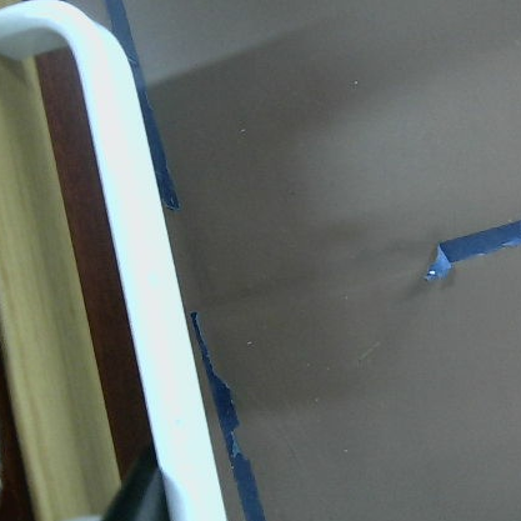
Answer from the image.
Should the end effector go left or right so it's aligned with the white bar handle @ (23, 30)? Compared with the jaws, the white bar handle @ (23, 30) is off to the left.
